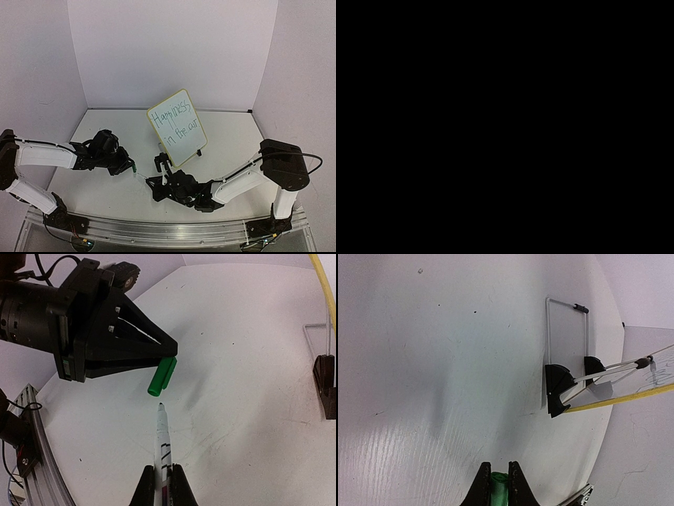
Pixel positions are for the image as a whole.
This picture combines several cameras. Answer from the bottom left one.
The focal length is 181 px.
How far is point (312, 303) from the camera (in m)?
0.240
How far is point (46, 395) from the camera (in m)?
0.407
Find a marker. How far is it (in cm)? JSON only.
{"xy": [163, 437], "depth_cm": 11.0}
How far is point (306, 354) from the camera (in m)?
0.192
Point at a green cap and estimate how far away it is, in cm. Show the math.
Position in the image: (162, 375)
Edges: (153, 396), (171, 357)
Apparent size = √((171 - 153)² + (396 - 357)²) = 43 px
Physical size ≈ 3.8 cm
Distance from the camera = focal length × physical size / apparent size = 181 × 3.8 / 43 = 16.0 cm
